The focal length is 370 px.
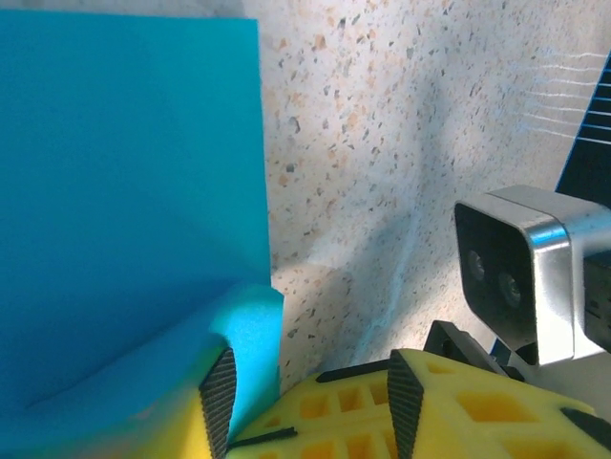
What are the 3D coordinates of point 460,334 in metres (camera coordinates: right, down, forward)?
(0.062, 0.042, 0.149)

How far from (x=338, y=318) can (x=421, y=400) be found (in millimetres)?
69

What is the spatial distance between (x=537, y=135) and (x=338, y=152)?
260 millimetres

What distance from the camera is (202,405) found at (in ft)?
0.24

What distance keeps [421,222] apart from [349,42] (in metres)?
0.10

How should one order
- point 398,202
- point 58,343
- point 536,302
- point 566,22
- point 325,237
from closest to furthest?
1. point 58,343
2. point 536,302
3. point 325,237
4. point 398,202
5. point 566,22

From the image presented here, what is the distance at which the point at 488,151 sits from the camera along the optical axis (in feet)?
0.68

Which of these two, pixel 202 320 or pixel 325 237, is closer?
pixel 202 320

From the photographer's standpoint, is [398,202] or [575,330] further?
[398,202]

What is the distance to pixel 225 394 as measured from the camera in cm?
9.1

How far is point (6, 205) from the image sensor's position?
5.0 centimetres

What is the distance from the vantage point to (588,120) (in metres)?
0.52

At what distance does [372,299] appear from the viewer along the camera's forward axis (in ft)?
0.52

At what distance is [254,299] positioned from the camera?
0.09m

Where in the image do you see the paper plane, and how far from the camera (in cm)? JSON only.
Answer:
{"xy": [125, 191], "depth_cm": 6.2}

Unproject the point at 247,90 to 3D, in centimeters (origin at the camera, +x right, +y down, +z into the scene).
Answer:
(-1.2, -2.8, 7.4)

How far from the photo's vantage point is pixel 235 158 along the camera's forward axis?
3.04 inches

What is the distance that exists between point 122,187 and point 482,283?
0.343 ft
